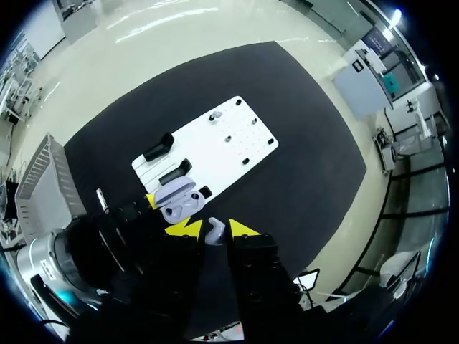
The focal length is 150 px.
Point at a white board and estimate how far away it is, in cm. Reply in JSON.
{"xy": [216, 159], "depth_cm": 30.8}
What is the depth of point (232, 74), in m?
0.367
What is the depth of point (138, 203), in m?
0.157
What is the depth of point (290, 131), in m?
0.364
